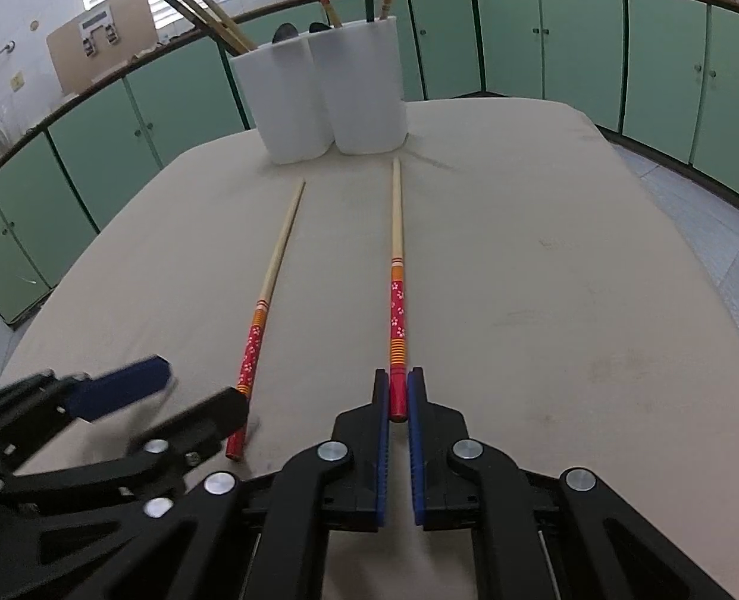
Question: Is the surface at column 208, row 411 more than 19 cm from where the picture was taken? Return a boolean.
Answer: false

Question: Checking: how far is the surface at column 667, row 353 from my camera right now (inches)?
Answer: 5 in

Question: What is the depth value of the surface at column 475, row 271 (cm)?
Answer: 18 cm

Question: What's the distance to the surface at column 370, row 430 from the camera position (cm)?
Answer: 9 cm

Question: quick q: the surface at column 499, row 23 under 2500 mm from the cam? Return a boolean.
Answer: true

